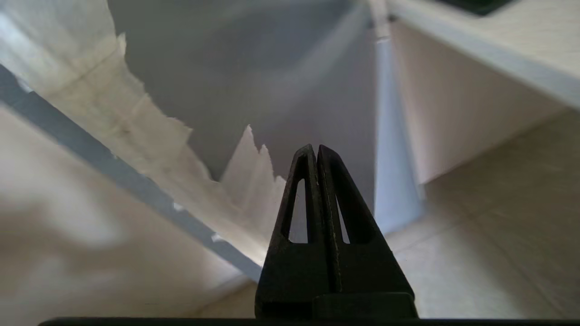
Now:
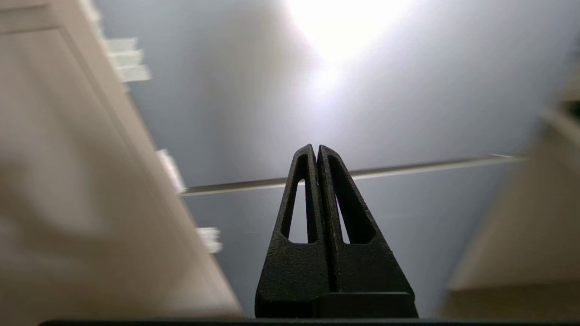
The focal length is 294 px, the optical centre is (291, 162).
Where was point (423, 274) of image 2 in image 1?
[372, 167]
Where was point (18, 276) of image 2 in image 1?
[78, 303]
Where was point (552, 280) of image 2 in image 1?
[498, 134]
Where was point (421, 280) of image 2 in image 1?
[374, 173]
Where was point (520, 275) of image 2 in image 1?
[468, 141]
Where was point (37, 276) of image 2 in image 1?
[91, 298]
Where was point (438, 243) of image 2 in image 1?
[364, 136]
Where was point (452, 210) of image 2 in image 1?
[353, 104]
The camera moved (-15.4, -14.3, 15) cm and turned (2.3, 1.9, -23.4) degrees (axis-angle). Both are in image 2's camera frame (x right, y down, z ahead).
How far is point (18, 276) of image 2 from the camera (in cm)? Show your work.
In image 1: (78, 303)
Lens distortion: small
With the camera's turn undone = (78, 303) rotated by (-2.3, -1.9, 23.4) degrees = (17, 218)
Disparity in y = 218 − 276 = -58 px
Pixels from centre = 218 − 162 = 56 px
Depth = (focal length × move down − pixels from centre × move ahead) ÷ disparity = (294 × (-14.3) − 56 × 15) ÷ (-58) = (-4204.2 − 840) ÷ (-58) = -5044.2 ÷ (-58) = 87.0 cm
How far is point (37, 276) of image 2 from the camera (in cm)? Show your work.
In image 1: (91, 298)
Lens distortion: small
With the camera's turn undone = (91, 298) rotated by (-2.3, -1.9, 23.4) degrees = (32, 219)
Disparity in y = 219 − 276 = -57 px
Pixels from centre = 219 − 162 = 57 px
Depth = (focal length × move down − pixels from centre × move ahead) ÷ disparity = (294 × (-14.3) − 57 × 15) ÷ (-57) = (-4204.2 − 855) ÷ (-57) = -5059.2 ÷ (-57) = 88.8 cm
